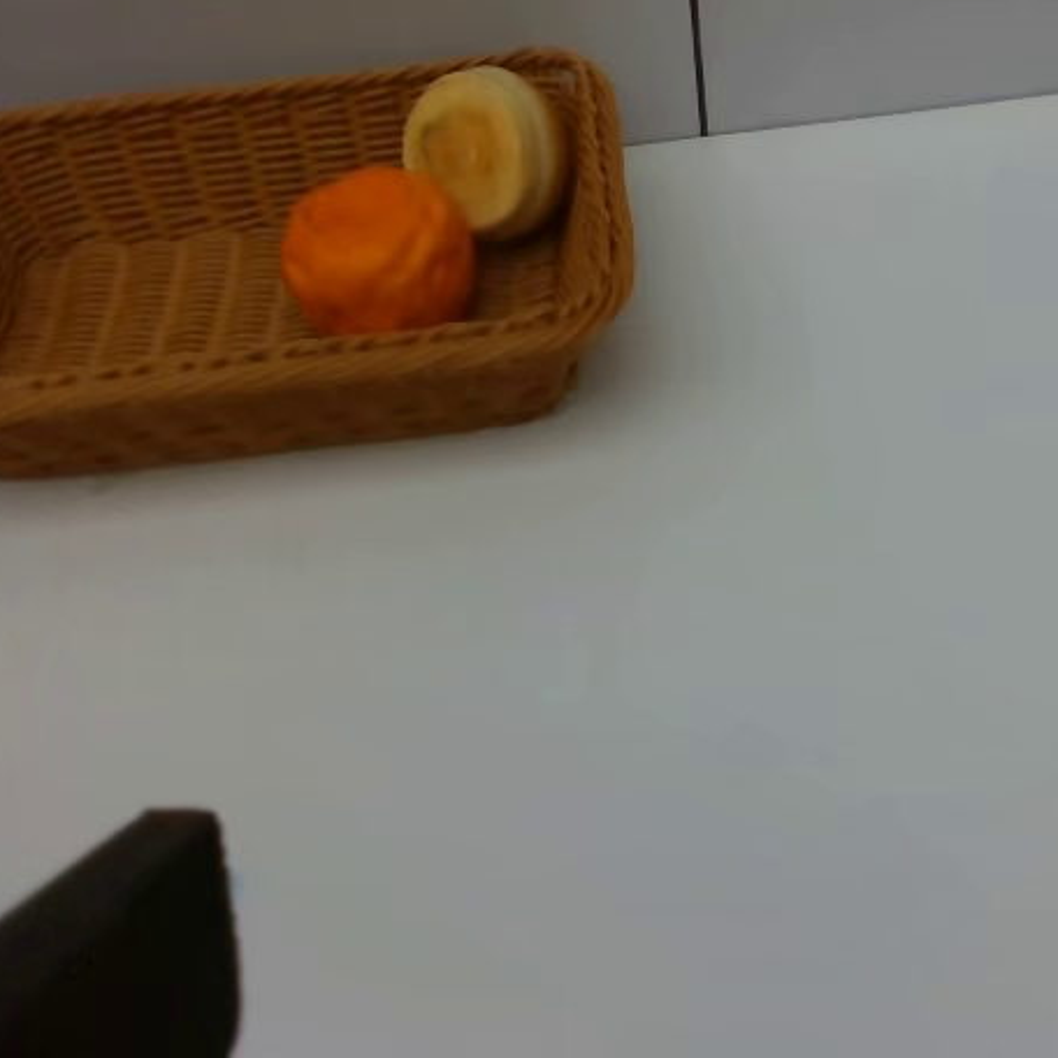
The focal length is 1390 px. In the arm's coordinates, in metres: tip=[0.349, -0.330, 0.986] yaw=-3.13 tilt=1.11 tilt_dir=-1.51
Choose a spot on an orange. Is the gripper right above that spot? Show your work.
Orange: at (377, 247)
Spot straight below the gripper: below the picture
Error right in the picture ≈ -0.140 m
Error up in the picture ≈ 0.367 m
Picture right, in the arm's axes = (cos(yaw), sin(yaw)) = (cos(-3.13), sin(-3.13)) = (-1.000, -0.012)
Picture up, in the arm's axes = (-sin(yaw), cos(yaw)) = (0.012, -1.000)
Move = error right × picture right + error up × picture up = -0.140 × (-1.000, -0.012) + 0.367 × (0.012, -1.000) = (0.144, -0.365) m
Target = tip + move = (0.349, -0.330) + (0.144, -0.365) = (0.493, -0.695) m
Distance to move = √(0.144² + (-0.365)²) = 0.392 m
Lined up (within 0.02 m)? 0.392 ≥ 0.02, so no
